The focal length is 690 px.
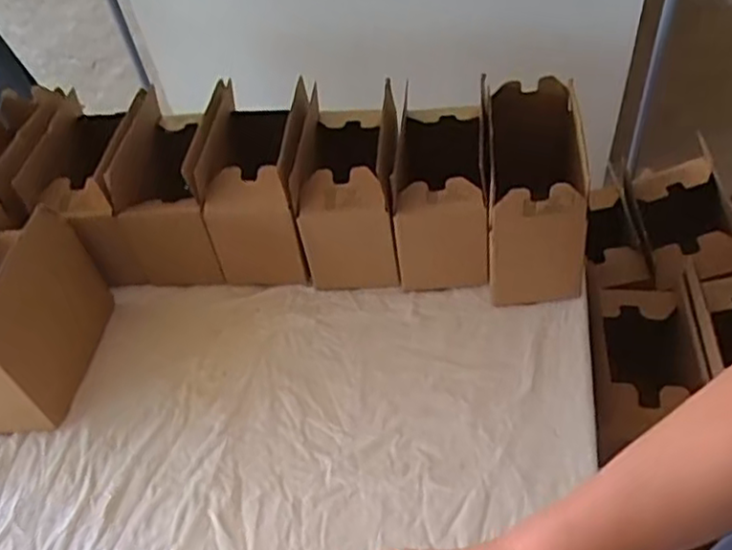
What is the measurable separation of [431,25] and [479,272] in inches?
14.08

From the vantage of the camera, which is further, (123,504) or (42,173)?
(42,173)

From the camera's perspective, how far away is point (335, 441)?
0.738 metres

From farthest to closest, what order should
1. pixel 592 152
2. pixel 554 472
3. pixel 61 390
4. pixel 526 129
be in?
1. pixel 592 152
2. pixel 526 129
3. pixel 61 390
4. pixel 554 472

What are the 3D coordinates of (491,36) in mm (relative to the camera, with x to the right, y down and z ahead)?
(168, -318, 923)

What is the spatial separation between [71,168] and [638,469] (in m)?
0.764

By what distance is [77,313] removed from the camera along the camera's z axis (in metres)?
0.815

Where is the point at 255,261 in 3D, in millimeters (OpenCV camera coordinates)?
(-139, -17, 872)

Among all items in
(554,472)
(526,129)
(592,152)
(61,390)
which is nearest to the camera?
(554,472)

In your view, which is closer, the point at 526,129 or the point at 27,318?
the point at 27,318

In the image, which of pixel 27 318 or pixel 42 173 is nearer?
pixel 27 318

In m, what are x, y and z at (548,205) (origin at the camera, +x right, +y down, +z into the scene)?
(0.188, -0.071, 0.709)

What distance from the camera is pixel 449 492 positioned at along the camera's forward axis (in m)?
0.686

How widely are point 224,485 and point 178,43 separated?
85.6cm

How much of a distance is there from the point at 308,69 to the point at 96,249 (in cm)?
52.1

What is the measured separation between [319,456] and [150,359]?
10.28 inches

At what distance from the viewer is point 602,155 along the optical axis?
1.174 metres

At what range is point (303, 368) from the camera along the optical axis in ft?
2.653

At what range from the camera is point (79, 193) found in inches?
33.95

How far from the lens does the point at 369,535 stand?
0.673 metres

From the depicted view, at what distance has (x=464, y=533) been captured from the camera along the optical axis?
26.08 inches

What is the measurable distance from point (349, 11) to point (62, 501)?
724 millimetres

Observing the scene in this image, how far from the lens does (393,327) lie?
2.733 ft
